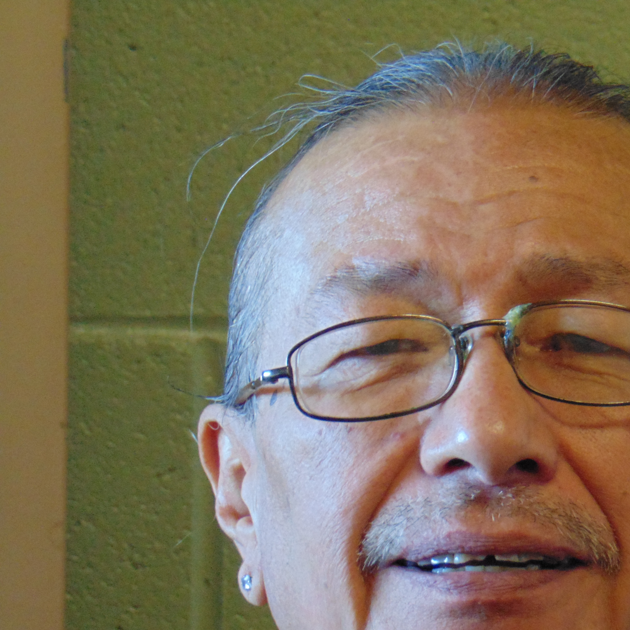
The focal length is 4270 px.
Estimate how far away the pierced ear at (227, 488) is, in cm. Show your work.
Endpoints: (214, 404), (254, 605)
Physical size ≈ 6.9 cm
Apparent size = √((254 − 214)² + (605 − 404)²) = 205 px
Distance = focal length × physical size / apparent size = 4270 × 6.9 / 205 = 143.7 cm
